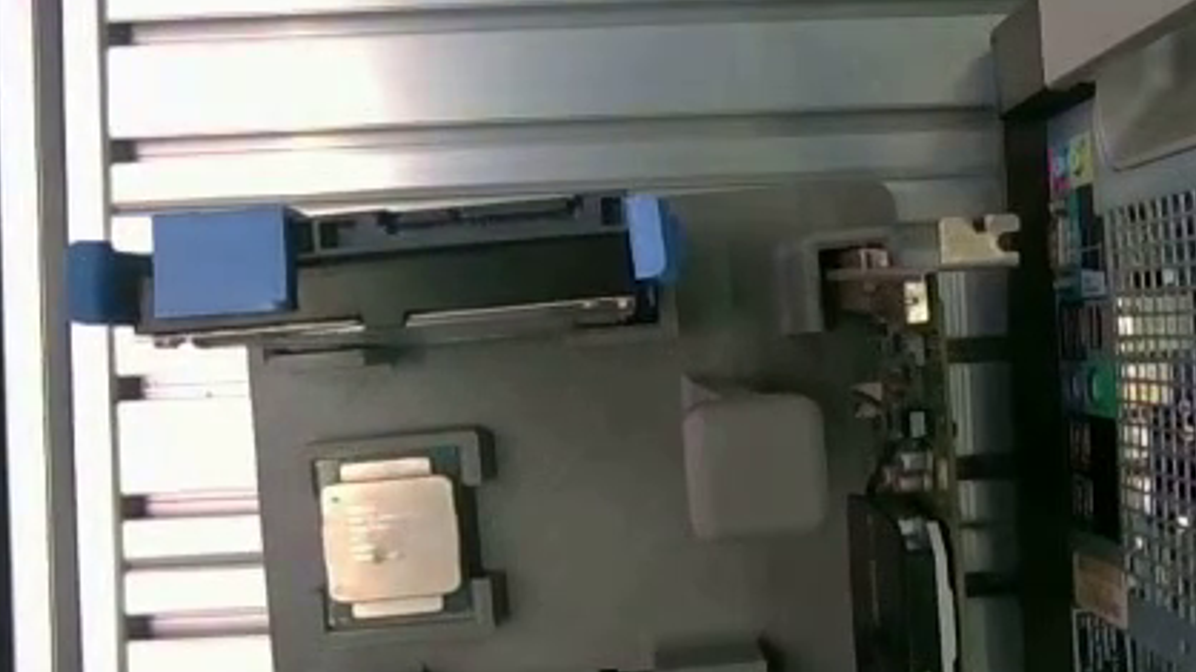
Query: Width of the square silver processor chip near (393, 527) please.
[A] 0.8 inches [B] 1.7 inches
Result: B
